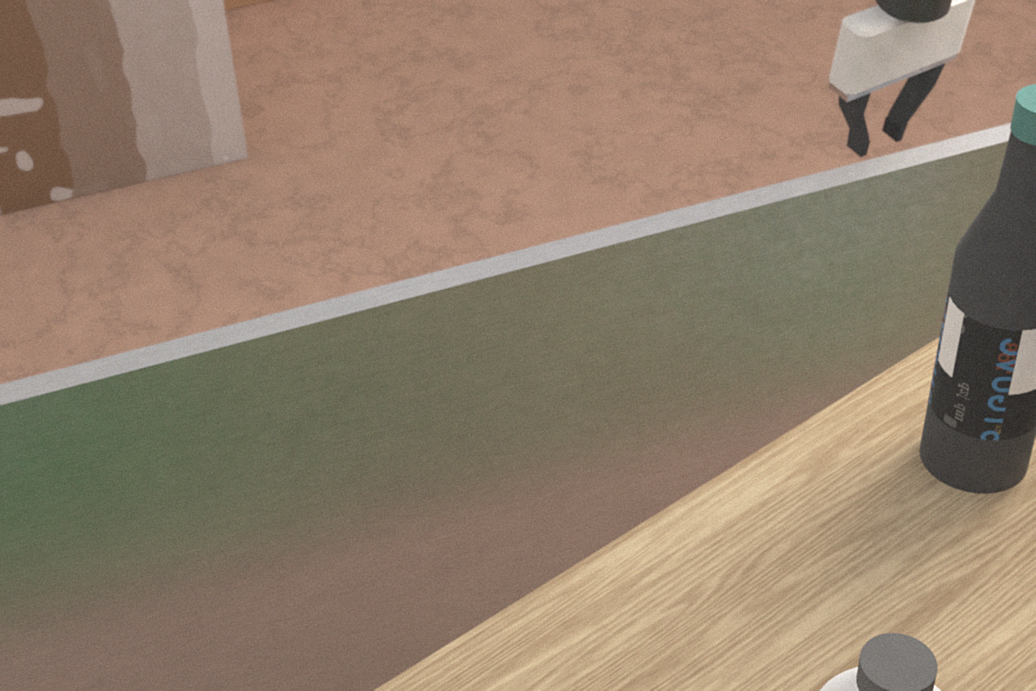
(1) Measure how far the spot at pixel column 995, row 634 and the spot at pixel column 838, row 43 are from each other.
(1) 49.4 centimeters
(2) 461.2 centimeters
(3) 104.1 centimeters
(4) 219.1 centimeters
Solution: 1
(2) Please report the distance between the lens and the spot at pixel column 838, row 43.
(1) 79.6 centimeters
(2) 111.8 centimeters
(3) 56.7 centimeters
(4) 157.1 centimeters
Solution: 2
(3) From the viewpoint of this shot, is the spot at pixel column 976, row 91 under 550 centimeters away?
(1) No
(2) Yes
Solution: 2
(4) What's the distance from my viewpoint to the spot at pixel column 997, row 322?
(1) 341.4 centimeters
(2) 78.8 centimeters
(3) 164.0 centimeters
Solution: 2
